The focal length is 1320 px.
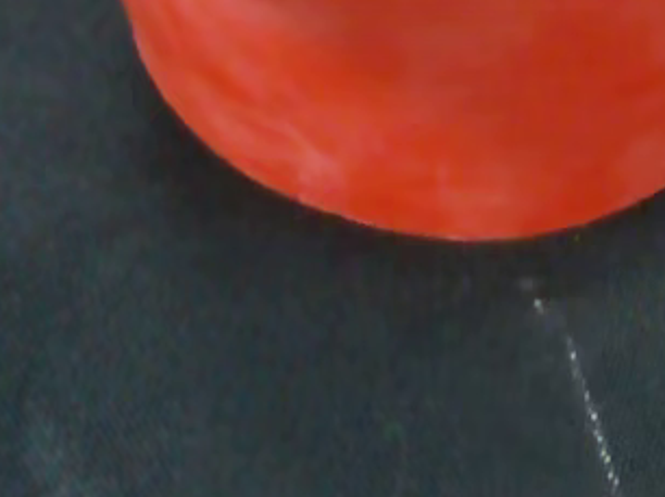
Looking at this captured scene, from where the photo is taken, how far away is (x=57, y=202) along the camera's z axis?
171 mm

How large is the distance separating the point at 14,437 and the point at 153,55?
0.049 meters

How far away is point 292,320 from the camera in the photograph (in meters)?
0.160

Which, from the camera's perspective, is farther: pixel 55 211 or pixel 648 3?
pixel 55 211

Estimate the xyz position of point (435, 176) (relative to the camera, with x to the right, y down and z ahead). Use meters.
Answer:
(0.012, -0.008, 0.152)

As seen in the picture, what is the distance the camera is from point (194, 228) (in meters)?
0.167

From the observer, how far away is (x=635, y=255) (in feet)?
0.526

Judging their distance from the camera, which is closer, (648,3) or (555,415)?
(648,3)

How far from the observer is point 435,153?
5.79 inches

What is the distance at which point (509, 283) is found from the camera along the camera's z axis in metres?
0.160

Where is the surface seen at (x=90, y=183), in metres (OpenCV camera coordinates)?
(-0.030, -0.008, 0.172)

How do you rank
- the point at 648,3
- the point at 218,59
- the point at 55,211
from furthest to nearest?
the point at 55,211 → the point at 218,59 → the point at 648,3

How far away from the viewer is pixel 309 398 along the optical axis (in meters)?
0.155

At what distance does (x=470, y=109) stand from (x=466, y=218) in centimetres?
2.2

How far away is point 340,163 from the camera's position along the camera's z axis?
154 millimetres

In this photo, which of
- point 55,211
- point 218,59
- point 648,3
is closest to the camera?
point 648,3

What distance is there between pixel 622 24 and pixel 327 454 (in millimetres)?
58

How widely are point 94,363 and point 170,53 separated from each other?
0.038m

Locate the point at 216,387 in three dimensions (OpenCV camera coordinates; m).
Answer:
(-0.013, 0.016, 0.157)

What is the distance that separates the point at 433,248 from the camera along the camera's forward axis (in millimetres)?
163

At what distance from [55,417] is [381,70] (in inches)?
2.22
